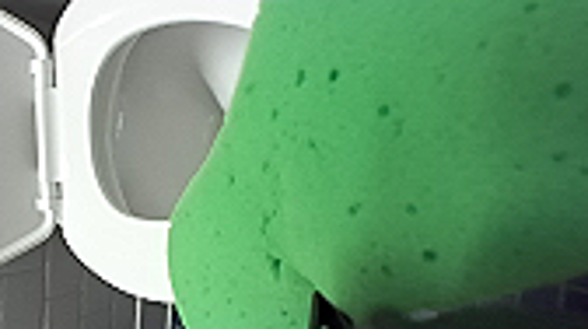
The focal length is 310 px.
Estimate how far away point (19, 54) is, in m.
0.396
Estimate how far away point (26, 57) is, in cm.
40.1
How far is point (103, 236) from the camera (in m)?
0.388
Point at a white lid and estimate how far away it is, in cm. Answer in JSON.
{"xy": [26, 222], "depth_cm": 39.9}
